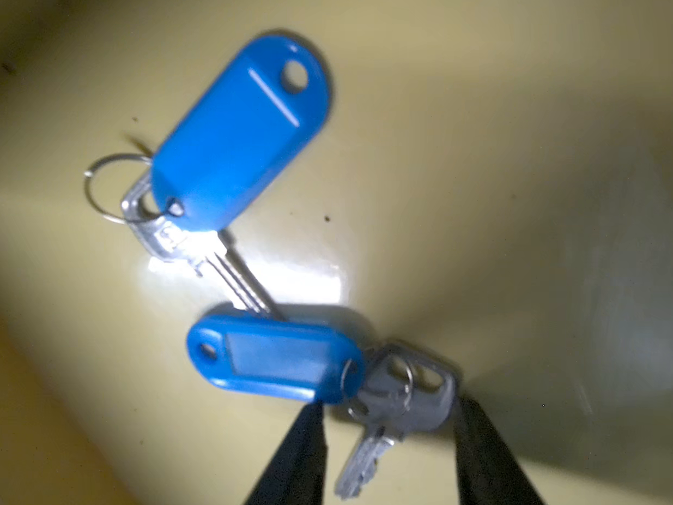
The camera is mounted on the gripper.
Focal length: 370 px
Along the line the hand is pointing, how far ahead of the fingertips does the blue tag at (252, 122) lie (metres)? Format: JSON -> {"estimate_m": 0.018}
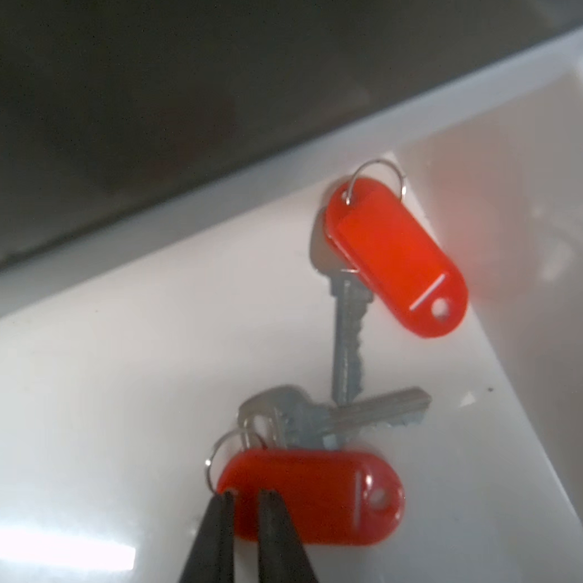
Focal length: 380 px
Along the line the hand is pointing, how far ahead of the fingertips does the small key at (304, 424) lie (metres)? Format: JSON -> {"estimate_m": 0.020}
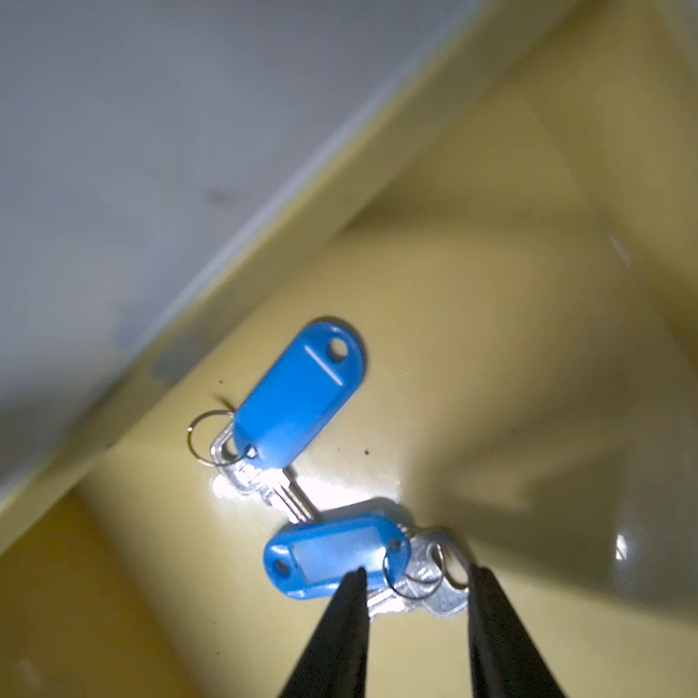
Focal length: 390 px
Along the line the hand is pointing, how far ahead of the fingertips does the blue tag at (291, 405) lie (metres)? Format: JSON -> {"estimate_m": 0.039}
